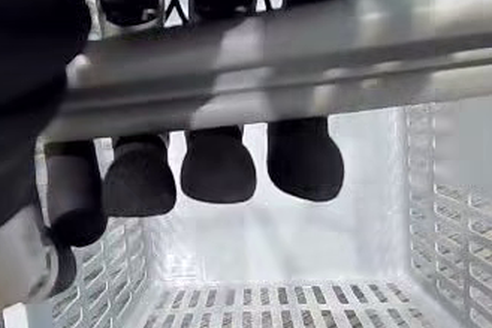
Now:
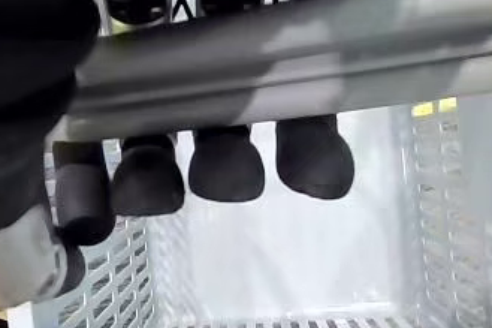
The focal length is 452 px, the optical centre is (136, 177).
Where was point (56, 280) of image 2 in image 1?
on the gripper
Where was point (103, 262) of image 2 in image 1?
hidden
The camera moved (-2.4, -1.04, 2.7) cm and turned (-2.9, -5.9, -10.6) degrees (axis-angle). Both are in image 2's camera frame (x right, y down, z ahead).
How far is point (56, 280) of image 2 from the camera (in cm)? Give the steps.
Match in image 1: it moves with the camera, so can't triangulate
Depth ≈ 10.6 cm
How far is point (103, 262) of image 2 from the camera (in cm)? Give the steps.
Match in image 1: hidden, so can't triangulate
Depth ≈ 28.9 cm
